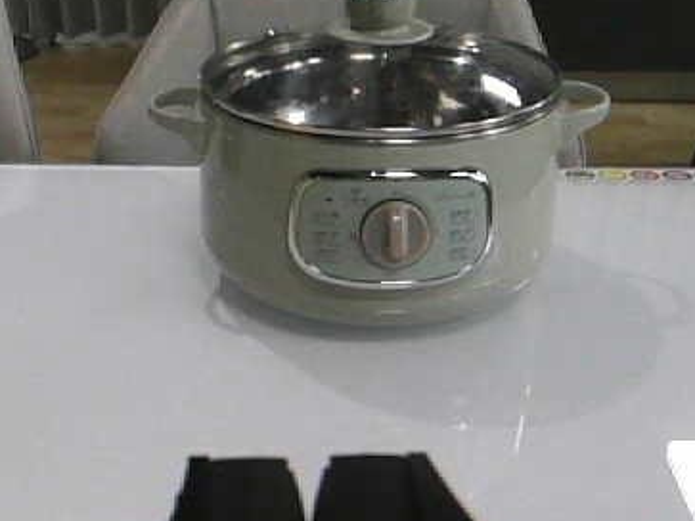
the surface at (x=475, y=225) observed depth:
55.5 cm
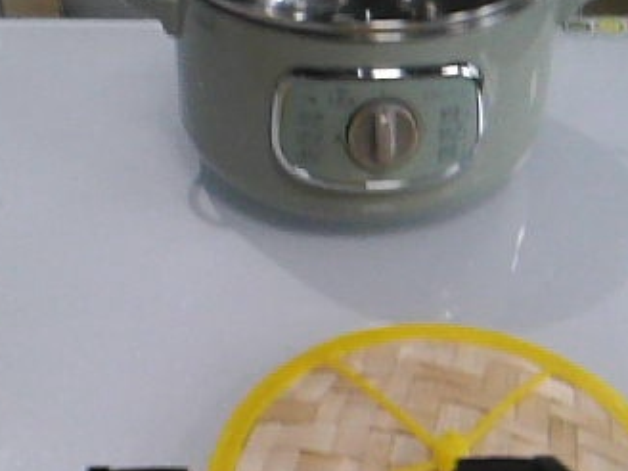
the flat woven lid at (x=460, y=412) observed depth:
43.2 cm
